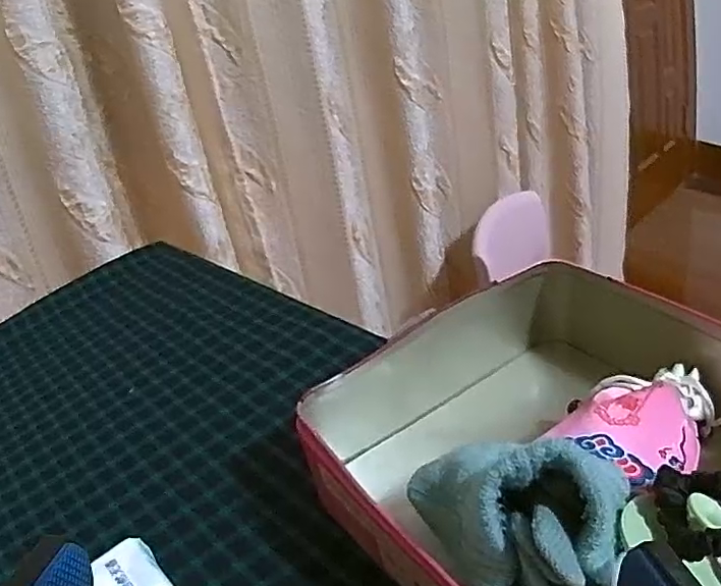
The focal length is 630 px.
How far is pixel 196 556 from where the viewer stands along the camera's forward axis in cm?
27.1

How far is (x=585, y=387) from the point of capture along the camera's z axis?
1.074 ft

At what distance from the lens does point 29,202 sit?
2.135 ft

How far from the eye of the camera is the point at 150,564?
214mm

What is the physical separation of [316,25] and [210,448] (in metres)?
0.575

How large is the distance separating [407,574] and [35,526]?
218mm

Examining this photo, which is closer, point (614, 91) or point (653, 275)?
point (614, 91)

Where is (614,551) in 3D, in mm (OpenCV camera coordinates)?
(75, 74, 163)

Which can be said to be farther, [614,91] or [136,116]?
[614,91]

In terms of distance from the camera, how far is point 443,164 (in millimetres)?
1046

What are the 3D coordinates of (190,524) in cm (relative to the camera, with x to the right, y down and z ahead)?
(-8.4, 11.3, 28.8)

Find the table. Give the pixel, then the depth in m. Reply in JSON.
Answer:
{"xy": [147, 402], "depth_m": 0.382}

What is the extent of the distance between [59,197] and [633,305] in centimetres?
58.2

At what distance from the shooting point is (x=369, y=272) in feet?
3.051

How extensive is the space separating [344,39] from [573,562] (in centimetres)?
83.8

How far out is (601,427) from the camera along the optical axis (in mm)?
242

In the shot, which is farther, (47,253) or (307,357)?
(47,253)

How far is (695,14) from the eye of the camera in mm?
1968
